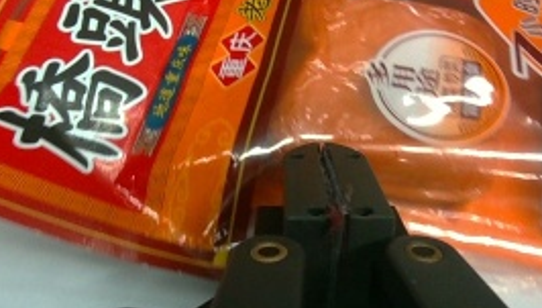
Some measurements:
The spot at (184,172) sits 11.2 cm from the camera.
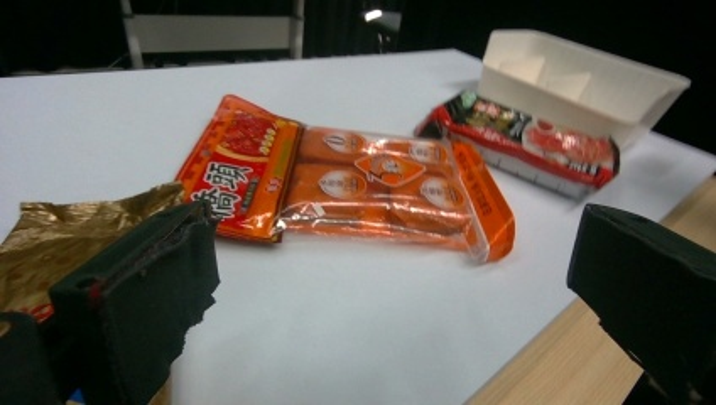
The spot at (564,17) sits 114.8 cm from the camera.
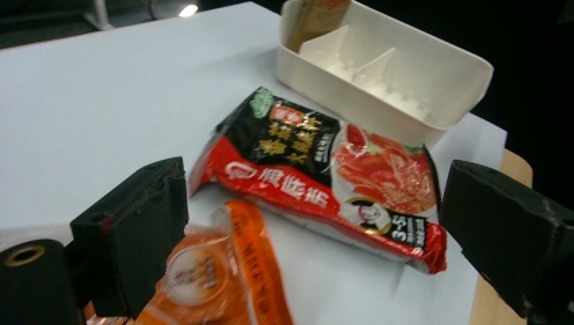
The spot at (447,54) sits 37.0 cm from the camera.
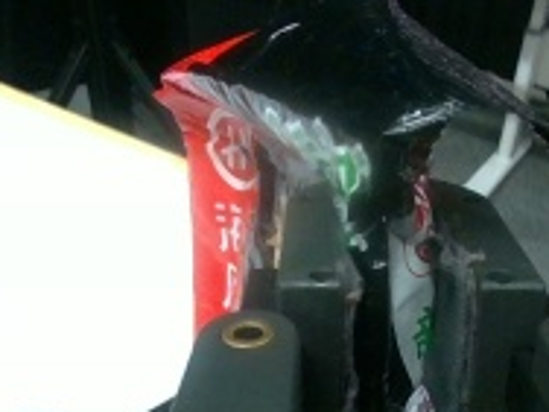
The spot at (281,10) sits 159.0 cm from the camera.
